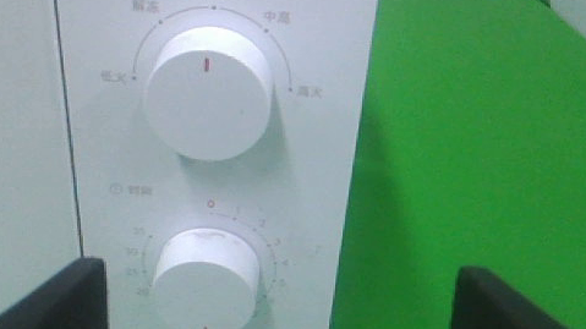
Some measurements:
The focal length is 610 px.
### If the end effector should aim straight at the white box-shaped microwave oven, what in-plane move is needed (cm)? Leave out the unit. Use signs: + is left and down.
[2.6, -4.5]

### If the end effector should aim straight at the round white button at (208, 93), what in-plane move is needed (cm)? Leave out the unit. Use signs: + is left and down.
[2.1, -2.4]

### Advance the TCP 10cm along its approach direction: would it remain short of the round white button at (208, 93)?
no

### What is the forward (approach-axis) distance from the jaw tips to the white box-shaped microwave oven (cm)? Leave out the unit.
7.8

